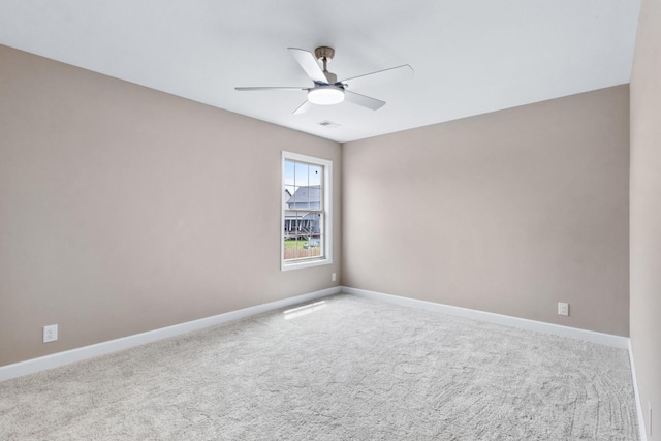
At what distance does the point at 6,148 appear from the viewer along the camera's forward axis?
259cm

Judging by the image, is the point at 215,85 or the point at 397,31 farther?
the point at 215,85

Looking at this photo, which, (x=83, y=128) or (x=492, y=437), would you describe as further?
(x=83, y=128)

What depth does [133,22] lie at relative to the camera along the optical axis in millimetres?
2266

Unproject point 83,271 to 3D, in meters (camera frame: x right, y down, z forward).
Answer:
(-2.20, 0.45, 2.97)

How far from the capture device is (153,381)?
2.58m

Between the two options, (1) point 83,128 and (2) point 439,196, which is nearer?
(1) point 83,128

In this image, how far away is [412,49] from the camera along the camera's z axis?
2.60 metres

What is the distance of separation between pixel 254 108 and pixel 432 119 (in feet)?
7.49

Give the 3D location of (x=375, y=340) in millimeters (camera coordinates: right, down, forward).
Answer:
(469, 1250, 3486)

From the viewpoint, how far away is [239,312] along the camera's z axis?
166 inches

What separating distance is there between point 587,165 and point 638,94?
119 cm

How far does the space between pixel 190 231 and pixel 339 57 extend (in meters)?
2.43

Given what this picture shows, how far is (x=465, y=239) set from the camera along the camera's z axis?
432 centimetres

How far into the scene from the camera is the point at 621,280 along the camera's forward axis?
3.26m

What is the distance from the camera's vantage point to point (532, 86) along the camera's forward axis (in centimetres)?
331

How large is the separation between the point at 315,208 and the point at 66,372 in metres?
3.62

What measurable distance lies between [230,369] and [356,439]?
1.32 m

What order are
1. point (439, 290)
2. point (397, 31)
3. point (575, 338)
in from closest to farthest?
point (397, 31)
point (575, 338)
point (439, 290)

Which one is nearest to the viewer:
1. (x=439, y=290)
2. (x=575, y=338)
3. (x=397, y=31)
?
(x=397, y=31)

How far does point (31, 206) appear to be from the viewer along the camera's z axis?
8.87 feet

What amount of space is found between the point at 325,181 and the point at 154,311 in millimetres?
3146

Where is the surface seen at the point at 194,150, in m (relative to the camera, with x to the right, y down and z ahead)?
(-1.54, -0.80, 3.79)
